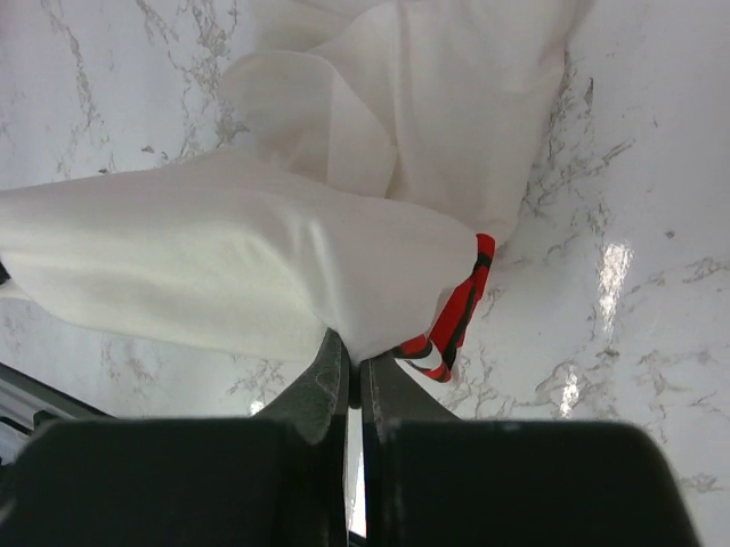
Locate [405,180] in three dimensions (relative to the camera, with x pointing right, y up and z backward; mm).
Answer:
(28, 63, -297)

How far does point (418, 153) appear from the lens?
0.29m

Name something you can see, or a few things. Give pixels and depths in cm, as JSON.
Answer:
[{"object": "cloth", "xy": [228, 256], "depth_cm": 13.9}]

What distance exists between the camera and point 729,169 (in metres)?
0.24

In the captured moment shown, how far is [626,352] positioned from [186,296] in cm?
26.2

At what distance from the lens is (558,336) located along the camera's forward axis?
293 mm

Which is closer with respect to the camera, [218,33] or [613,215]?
[613,215]

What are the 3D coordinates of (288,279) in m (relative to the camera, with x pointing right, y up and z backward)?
(-0.023, -0.002, -0.137)

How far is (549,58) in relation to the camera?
255 mm

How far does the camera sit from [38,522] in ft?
0.10

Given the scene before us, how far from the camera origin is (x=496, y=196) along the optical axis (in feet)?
0.93

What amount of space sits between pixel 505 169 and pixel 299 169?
140 millimetres

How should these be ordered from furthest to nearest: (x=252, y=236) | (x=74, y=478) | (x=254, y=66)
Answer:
(x=254, y=66) → (x=252, y=236) → (x=74, y=478)

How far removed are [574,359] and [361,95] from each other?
225 millimetres

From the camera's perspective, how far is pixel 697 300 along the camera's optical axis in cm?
25.6

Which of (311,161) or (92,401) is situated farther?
(92,401)

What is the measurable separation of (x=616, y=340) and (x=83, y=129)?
496 millimetres

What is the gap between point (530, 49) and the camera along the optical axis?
0.832 feet
